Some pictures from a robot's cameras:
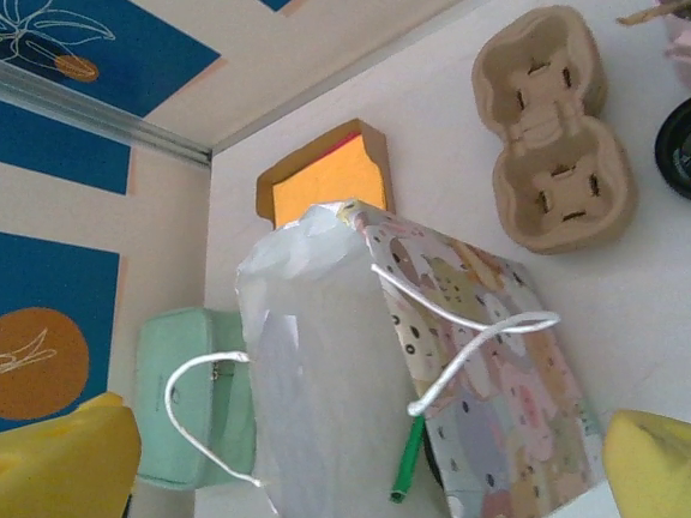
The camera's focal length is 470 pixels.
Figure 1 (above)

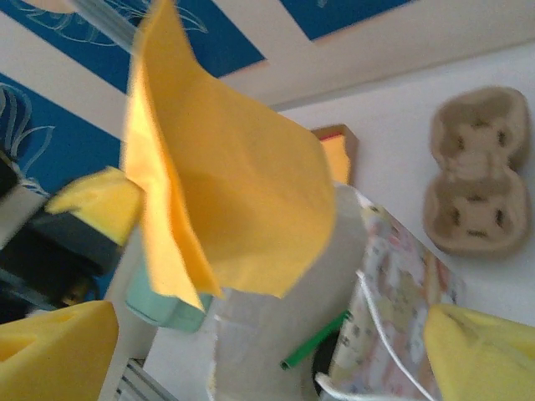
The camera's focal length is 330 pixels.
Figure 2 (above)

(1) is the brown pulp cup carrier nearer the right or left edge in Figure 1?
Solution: Right.
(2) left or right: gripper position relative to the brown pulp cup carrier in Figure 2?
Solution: Left.
